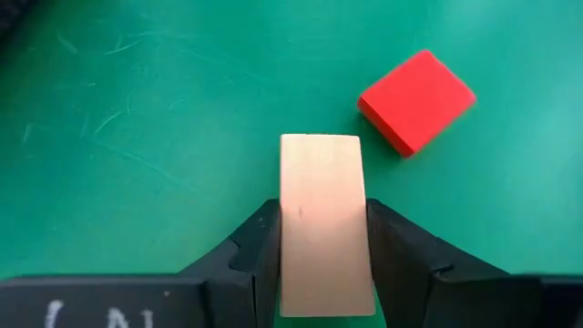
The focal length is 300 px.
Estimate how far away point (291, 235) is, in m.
0.090
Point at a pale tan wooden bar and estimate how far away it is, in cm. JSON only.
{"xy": [321, 173], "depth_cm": 9.6}
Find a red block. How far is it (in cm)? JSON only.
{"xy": [416, 101], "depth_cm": 10.2}
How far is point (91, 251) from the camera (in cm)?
9.1
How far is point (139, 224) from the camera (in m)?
0.095
